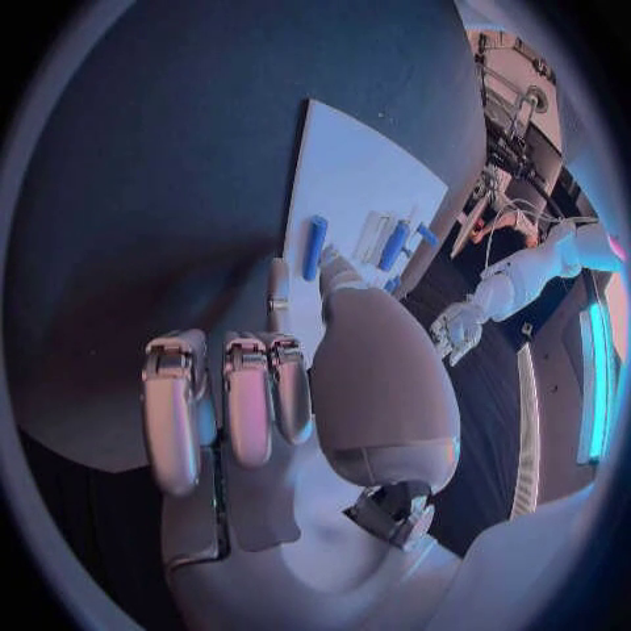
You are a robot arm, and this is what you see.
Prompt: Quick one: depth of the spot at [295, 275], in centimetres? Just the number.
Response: 16.6

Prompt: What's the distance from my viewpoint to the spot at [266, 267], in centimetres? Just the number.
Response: 14.0

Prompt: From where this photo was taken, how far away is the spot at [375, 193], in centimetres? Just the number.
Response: 16.0

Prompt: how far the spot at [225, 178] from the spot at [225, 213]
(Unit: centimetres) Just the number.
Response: 1.8

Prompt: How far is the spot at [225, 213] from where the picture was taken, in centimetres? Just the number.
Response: 9.2

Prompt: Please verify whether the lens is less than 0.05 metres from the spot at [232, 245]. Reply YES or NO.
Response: NO.

